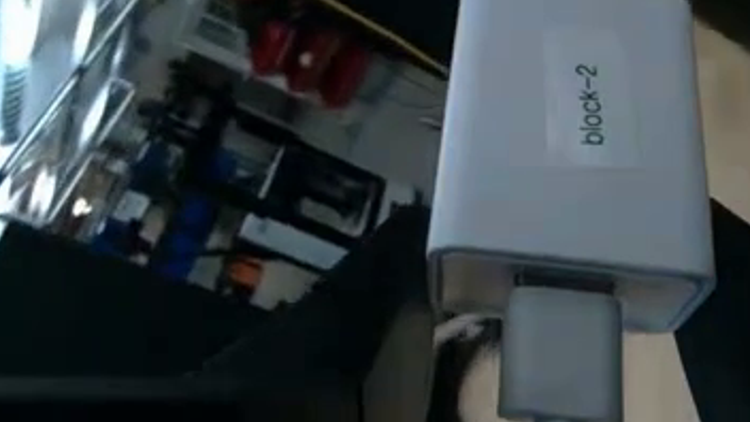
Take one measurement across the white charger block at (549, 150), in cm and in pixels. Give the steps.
Real size ~ 3.4 cm
Edge pixels: (441, 139), (704, 166)
Size in pixels = sqrt((704 - 441)**2 + (166 - 139)**2) = 264 px
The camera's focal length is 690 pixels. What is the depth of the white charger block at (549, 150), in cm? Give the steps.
Depth = focal length * real size / size in pixels = 690 * 3.4 / 264 = 8.9 cm
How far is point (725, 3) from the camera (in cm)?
19.0
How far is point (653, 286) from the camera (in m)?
0.084
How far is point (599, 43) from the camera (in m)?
0.098
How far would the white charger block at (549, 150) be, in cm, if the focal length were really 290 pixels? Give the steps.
Depth = focal length * real size / size in pixels = 290 * 3.4 / 264 = 3.7 cm
